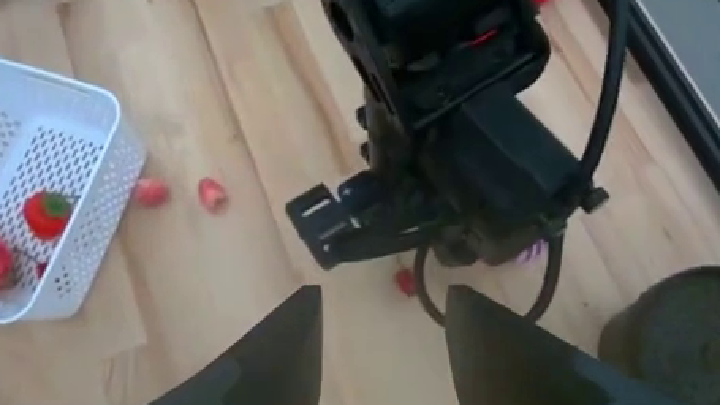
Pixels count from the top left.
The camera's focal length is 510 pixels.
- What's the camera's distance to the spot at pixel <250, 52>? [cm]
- 51.7 cm
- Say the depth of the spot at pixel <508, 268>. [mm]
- 456 mm
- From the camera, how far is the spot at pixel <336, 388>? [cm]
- 42.3 cm
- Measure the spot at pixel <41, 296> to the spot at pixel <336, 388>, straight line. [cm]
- 23.8 cm
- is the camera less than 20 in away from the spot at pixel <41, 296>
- yep
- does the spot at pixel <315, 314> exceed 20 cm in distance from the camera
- nope
